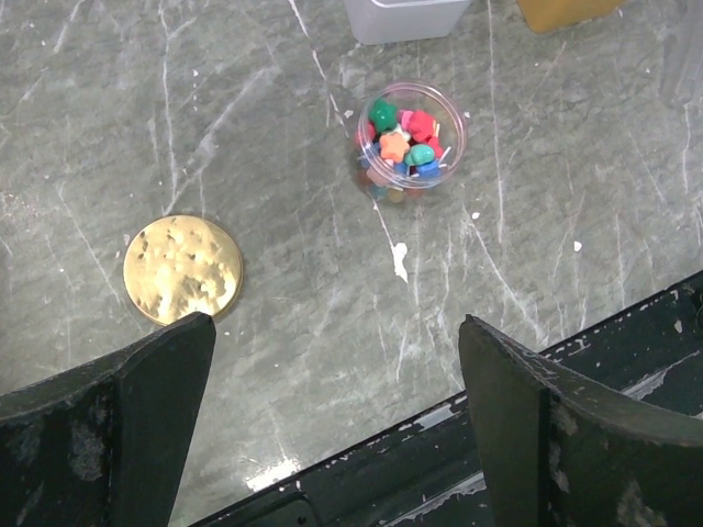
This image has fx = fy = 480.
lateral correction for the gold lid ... left
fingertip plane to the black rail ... 2 cm
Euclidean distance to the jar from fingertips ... 24 cm
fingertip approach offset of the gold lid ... 14 cm
